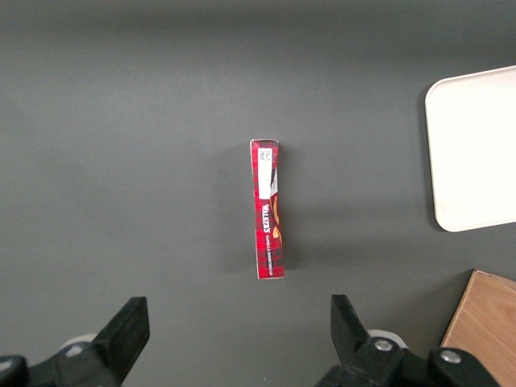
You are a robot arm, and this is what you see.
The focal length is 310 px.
Input: The red cookie box @ (268,210) — depth (inches)? Roughly is fine. Answer in a sentence.
Output: The red cookie box @ (268,210) is at a depth of 19 inches.
Input: Looking at the image, is the red cookie box @ (268,210) situated on the gripper's left or right? Answer in a sentence.
Output: The side of the gripper that the red cookie box @ (268,210) is on is the right.
